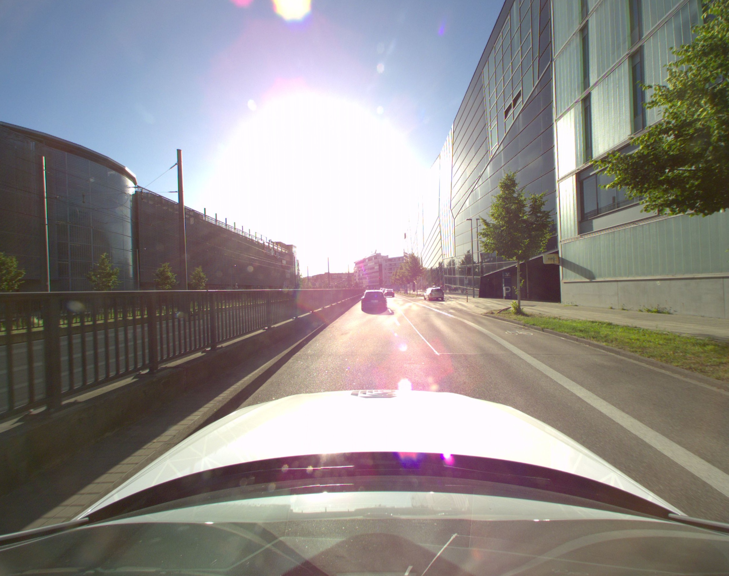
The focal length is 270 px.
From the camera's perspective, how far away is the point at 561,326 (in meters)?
9.09

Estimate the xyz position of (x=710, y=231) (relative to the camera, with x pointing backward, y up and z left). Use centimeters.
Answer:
(-909, 179, -1137)

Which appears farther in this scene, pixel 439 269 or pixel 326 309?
pixel 439 269

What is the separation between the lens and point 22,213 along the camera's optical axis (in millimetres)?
35874

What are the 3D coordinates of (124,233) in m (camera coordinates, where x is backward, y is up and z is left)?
(-49.79, 9.53, 44.76)

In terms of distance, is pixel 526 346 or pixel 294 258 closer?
pixel 526 346

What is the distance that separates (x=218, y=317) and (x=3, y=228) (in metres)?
52.4

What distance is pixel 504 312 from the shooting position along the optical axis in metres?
14.3

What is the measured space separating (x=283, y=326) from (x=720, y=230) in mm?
14153

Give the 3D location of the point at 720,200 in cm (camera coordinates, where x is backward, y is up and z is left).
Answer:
(-484, 150, -624)

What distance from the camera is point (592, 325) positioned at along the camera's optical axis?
28.8 feet

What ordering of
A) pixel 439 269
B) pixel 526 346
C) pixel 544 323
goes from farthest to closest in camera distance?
1. pixel 439 269
2. pixel 544 323
3. pixel 526 346

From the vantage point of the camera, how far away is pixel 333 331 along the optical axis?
31.3 feet

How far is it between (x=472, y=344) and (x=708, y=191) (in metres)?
5.28

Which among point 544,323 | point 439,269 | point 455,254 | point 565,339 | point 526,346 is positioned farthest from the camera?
point 439,269

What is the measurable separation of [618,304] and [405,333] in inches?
430

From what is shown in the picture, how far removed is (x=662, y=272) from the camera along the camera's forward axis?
1072 cm

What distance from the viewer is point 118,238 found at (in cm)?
4816

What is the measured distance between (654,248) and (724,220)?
228 centimetres

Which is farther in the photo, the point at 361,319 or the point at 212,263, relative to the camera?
the point at 212,263

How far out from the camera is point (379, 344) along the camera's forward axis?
7.36m

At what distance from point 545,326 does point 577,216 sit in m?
9.27

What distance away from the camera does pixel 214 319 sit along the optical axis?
4.69 meters
